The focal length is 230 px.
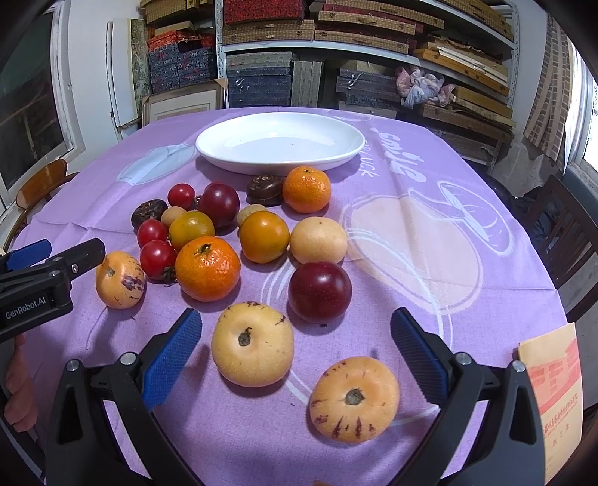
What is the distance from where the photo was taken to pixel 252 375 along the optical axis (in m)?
0.095

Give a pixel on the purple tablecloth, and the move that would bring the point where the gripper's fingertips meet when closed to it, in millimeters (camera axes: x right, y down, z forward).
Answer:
[429,261], offset (122, -22, 55)

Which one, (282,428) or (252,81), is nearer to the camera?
(282,428)

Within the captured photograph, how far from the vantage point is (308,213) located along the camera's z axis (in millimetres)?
226

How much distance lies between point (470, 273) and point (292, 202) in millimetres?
189

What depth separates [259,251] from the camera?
164 mm

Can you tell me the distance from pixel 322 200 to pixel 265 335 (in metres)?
0.143

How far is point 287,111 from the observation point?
0.574 metres

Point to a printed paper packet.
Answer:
(552, 396)

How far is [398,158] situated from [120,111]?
1.636m

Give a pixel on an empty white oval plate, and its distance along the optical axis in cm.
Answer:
(280, 142), 35.4 cm

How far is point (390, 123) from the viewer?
1.793 ft

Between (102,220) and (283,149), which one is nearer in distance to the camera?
(102,220)

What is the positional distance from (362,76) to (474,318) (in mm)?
1355

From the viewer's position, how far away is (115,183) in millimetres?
294

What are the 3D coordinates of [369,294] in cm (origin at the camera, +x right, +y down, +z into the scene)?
(5.4, 3.5, 15.9)

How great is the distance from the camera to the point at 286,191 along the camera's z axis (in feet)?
0.692

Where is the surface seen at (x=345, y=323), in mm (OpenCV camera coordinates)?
(34, 52, 145)

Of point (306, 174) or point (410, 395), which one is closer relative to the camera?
point (410, 395)

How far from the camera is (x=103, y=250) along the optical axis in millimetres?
121
